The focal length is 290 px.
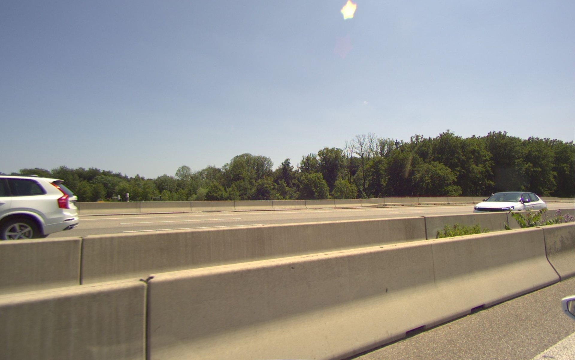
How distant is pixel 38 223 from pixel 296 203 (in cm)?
2136

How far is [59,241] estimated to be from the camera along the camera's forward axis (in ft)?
25.2

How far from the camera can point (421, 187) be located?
7965 cm

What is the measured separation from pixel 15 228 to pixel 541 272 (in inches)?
424

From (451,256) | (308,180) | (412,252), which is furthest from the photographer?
(308,180)

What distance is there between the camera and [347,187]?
75447 mm

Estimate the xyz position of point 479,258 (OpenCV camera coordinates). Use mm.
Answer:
(2525, 966, 3916)

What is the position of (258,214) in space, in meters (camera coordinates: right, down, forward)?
(-1.85, 1.86, 17.58)

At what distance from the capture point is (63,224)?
750cm

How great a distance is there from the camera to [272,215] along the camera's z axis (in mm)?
17275

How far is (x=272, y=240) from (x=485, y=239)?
2.98m

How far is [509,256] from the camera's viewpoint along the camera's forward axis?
435 centimetres

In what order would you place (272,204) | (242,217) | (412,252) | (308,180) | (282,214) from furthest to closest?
(308,180) → (272,204) → (282,214) → (242,217) → (412,252)

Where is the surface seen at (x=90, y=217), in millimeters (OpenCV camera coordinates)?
(-5262, 888, 7803)

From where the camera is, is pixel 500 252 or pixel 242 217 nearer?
pixel 500 252

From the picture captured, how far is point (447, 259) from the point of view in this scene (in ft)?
11.7

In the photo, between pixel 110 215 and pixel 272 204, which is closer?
pixel 110 215

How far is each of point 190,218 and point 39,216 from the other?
8118mm

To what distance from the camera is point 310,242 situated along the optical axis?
187 inches

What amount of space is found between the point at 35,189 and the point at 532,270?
1059cm

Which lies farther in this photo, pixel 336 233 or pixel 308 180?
pixel 308 180

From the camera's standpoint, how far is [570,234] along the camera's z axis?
561 centimetres

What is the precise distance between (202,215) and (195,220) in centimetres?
312
